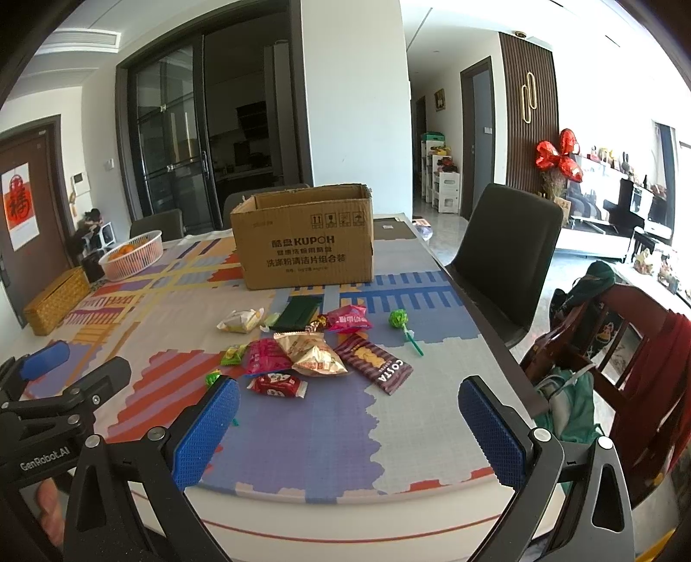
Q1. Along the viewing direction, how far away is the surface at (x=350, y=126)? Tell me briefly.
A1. Close to 1.31 meters.

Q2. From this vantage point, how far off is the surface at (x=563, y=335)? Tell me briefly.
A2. Looks like 0.36 meters.

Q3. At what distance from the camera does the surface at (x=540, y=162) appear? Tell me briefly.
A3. Around 1.81 meters.

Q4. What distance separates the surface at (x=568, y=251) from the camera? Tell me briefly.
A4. Roughly 2.17 meters.

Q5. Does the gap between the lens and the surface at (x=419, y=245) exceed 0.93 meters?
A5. no

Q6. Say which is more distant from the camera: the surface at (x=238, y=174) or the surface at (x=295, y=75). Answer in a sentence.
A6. The more distant is the surface at (x=238, y=174).

